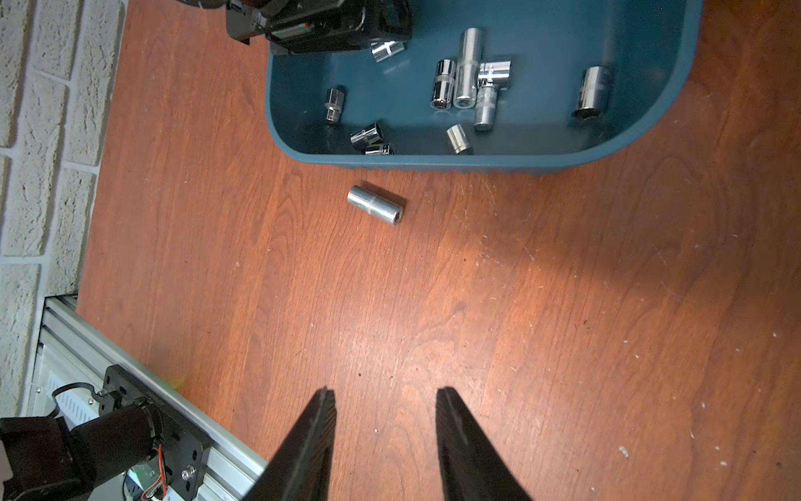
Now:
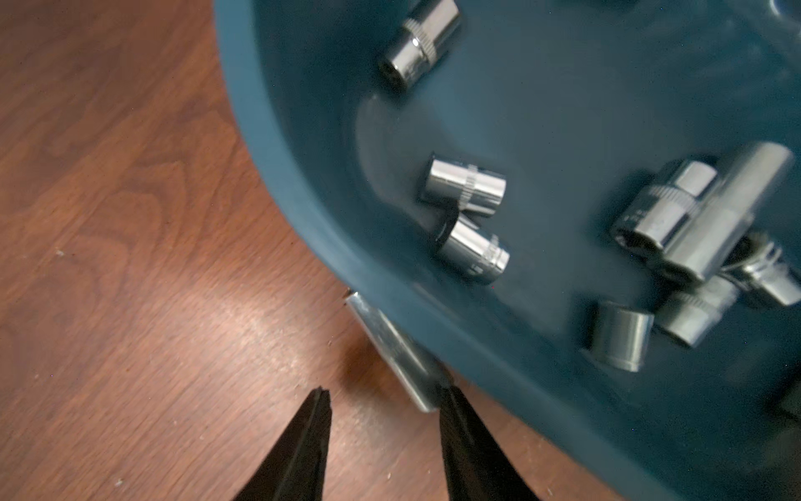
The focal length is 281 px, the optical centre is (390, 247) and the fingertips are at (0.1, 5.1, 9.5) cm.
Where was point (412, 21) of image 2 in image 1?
[329, 104]
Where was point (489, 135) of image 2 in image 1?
[372, 113]
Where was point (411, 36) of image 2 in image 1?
[330, 108]
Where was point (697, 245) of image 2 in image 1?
[460, 87]
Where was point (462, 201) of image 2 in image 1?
[367, 143]
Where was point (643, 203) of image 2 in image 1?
[437, 88]
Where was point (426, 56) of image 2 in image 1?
[337, 110]
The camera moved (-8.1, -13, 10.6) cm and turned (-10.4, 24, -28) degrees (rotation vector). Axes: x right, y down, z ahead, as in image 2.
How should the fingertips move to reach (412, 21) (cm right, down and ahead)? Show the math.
Same point in image 1: (329, 104)
Lens distortion: small, but non-square pixels can throw off triangulation
Estimated depth ≈ 9.0 cm
Right of the camera ≈ 0.7 cm
Down from the camera ≈ -6.8 cm
Offset = (right, down, depth) − fingertips = (0.7, -6.8, 9.0) − (0.1, 5.1, 9.5) = (0.6, -11.9, -0.5) cm
Between the fingers? no
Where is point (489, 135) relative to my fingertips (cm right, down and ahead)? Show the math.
Same point in image 1: (372, 113)
Lens distortion: small
Without the rotation = (372, 113) rotated by (10.4, -24, 28) degrees = (335, 10)
Shift in x = 335 − 489 = -154 px
Pixels from centre = 335 − 390 = -55 px
Depth = (focal length × move right − pixels from centre × move ahead) / shift = (281 × (-8.1) − (-55) × 10.6) / (-154) = (-2276.1 − (-583)) / (-154) = -1693.1 / (-154) = 11.0 cm
Right of the camera ≈ 3.9 cm
Down from the camera ≈ -4.1 cm
Offset = (right, down, depth) − fingertips = (3.9, -4.1, 11.0) − (0.1, 5.1, 9.5) = (3.8, -9.2, 1.5) cm
Between the fingers? no
